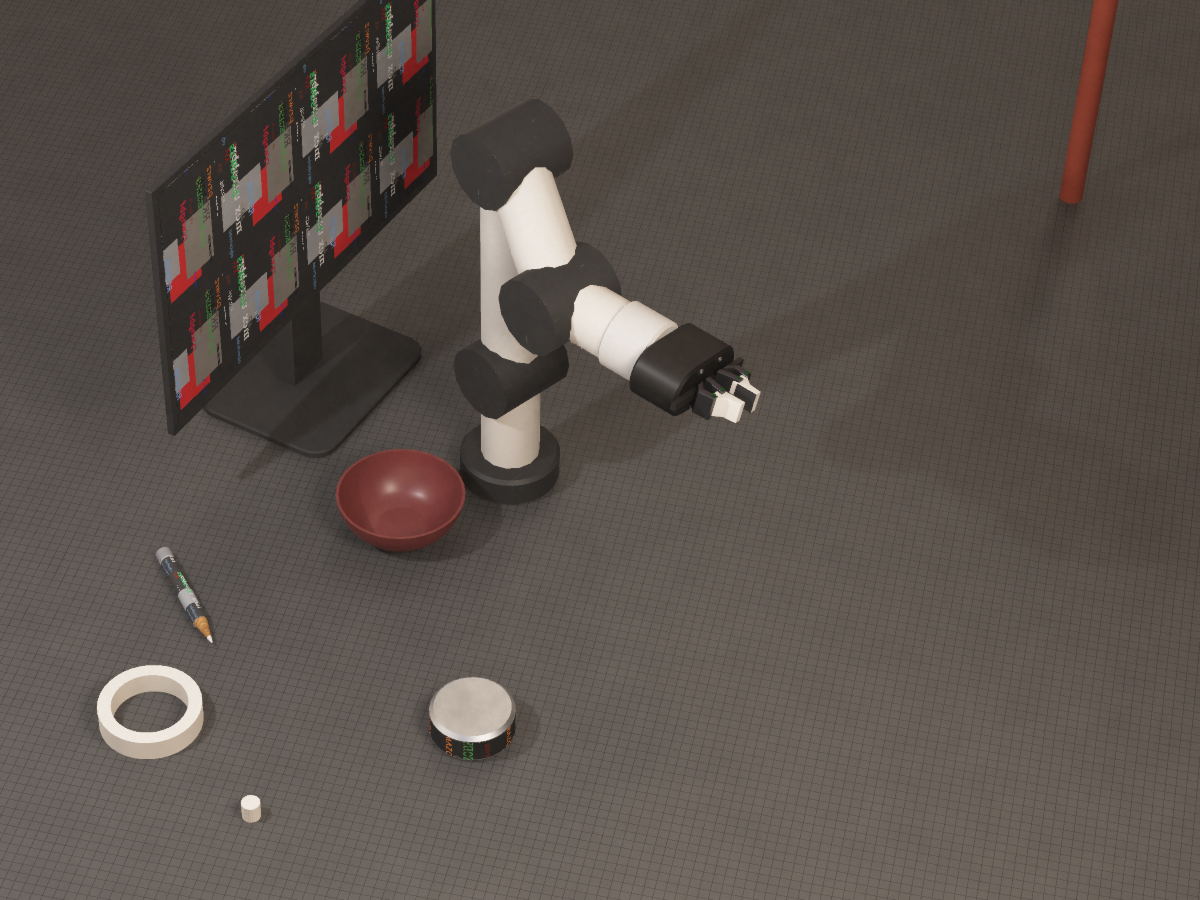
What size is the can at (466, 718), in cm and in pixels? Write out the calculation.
Actual size ~ 8.4 cm
Endpoints: (429, 718), (515, 718)
Size in the image = 515 - 429 = 86 px
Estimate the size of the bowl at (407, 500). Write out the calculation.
Actual size ~ 13.4 cm
Endpoints: (336, 500), (464, 500)
Size in the image = 464 - 336 = 128 px
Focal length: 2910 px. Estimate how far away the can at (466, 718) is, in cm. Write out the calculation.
Distance from the camera = focal length * actual size / size in the image = 2910 * 8.4 / 86 = 284.2 cm
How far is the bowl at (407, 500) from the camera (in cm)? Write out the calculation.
Distance from the camera = focal length * actual size / size in the image = 2910 * 13.4 / 128 = 304.6 cm
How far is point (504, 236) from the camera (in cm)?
288.8
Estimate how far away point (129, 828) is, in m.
2.77
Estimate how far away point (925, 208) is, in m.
3.51
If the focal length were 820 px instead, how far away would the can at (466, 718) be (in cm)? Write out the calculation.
Distance from the camera = focal length * actual size / size in the image = 820 * 8.4 / 86 = 80.1 cm
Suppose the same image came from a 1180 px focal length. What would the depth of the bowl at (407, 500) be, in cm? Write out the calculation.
Distance from the camera = focal length * actual size / size in the image = 1180 * 13.4 / 128 = 123.5 cm
